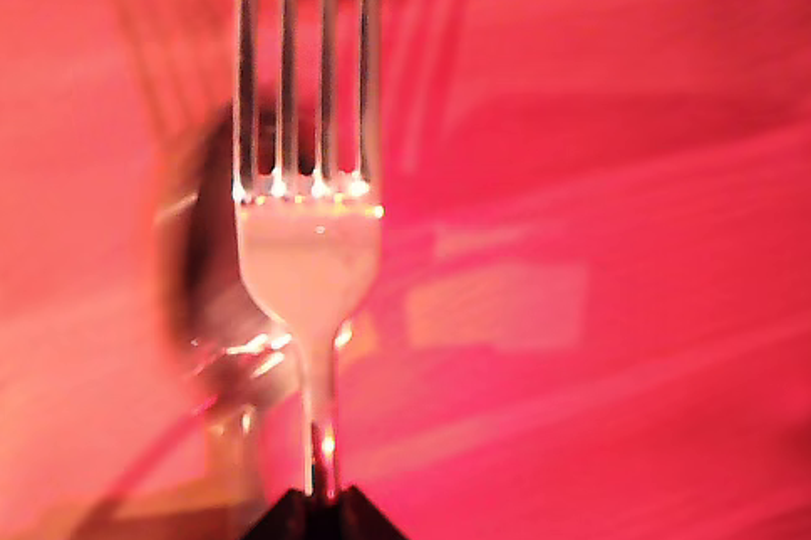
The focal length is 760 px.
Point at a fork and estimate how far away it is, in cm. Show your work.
Location: (309, 228)
Endpoints: (237, 219), (381, 219)
Size in pixels = 381 - 237 = 144 px
True size ≈ 2.6 cm
Distance = focal length · true size / size in pixels = 760 · 2.6 / 144 = 13.7 cm
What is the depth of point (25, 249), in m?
0.155
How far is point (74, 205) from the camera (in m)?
0.158
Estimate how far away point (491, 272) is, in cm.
18.0
